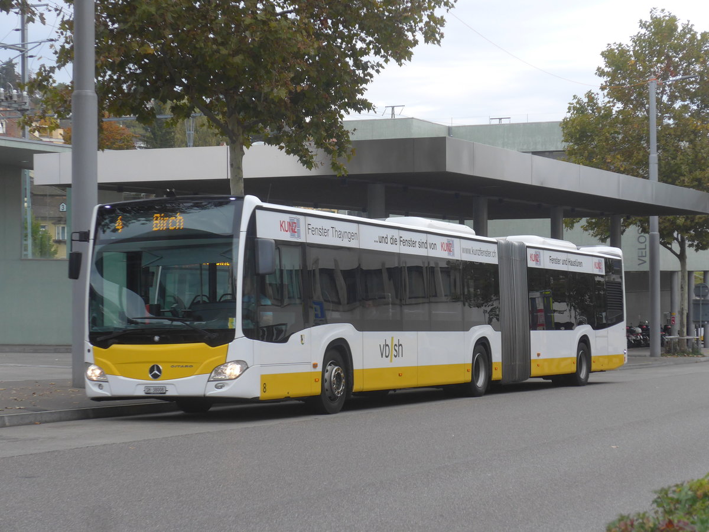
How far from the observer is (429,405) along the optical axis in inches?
651

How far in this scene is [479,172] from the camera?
25047mm

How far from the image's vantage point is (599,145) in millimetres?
39875

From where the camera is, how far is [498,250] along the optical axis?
20266 millimetres

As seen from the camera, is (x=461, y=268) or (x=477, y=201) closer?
(x=461, y=268)

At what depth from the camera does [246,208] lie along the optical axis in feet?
42.3

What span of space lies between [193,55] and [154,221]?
14.7ft

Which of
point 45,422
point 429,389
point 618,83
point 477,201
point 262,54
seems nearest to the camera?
point 45,422

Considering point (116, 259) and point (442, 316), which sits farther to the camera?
point (442, 316)

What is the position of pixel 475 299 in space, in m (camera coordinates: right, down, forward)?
(2.28, 0.63, 18.95)

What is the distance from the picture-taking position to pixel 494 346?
64.1 feet

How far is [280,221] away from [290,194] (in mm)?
17638

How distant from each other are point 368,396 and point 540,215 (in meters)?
20.4

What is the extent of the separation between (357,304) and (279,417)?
7.26 feet

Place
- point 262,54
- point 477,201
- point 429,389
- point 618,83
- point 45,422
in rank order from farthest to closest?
1. point 618,83
2. point 477,201
3. point 429,389
4. point 262,54
5. point 45,422

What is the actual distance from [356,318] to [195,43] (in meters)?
5.18

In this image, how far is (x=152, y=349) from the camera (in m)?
12.7

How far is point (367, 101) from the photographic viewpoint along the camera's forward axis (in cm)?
1886

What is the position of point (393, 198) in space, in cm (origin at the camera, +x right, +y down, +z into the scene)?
(124, -214, 3194)

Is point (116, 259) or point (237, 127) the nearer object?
point (116, 259)

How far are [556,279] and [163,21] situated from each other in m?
10.7

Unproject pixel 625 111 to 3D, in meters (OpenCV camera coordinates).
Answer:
(10.66, -6.07, 39.69)

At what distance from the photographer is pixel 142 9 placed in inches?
600
